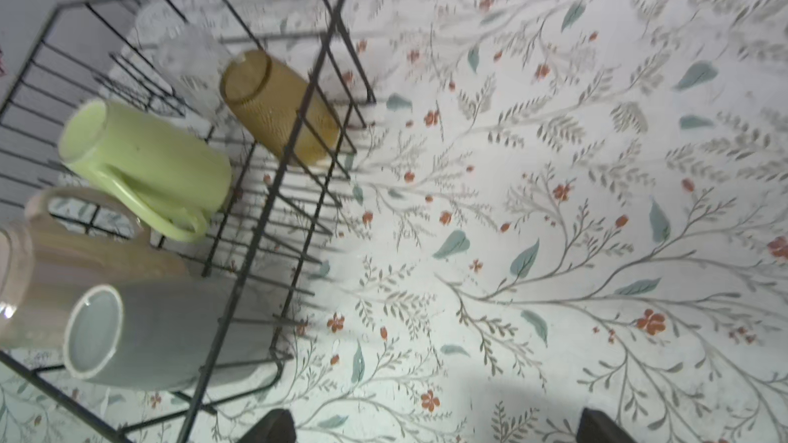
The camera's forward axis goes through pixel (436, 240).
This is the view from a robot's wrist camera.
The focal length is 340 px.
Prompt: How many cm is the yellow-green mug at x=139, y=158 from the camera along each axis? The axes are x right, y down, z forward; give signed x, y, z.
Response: (-24.7, -6.2, 27.6)

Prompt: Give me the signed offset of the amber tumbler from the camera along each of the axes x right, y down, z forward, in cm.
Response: (-13.5, -10.8, 25.8)

